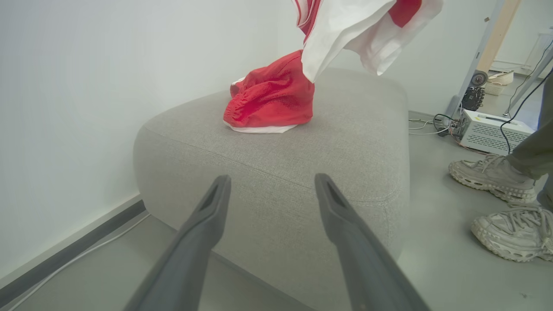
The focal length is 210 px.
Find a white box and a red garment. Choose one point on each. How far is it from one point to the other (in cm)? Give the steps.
White box: pixel (478, 124), depth ≈ 105.5 cm
Red garment: pixel (271, 102), depth ≈ 36.7 cm
Offset across the image ≈ 105.4 cm
Depth offset = 105.5 - 36.7 = 68.8 cm
Distance = √(offset across the image² + depth offset²) = √(105.4² + 68.8²) = 125.9 cm
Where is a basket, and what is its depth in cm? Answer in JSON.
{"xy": [494, 89], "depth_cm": 203.8}
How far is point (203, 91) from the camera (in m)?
0.768
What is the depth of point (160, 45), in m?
0.569
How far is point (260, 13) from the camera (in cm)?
87.6
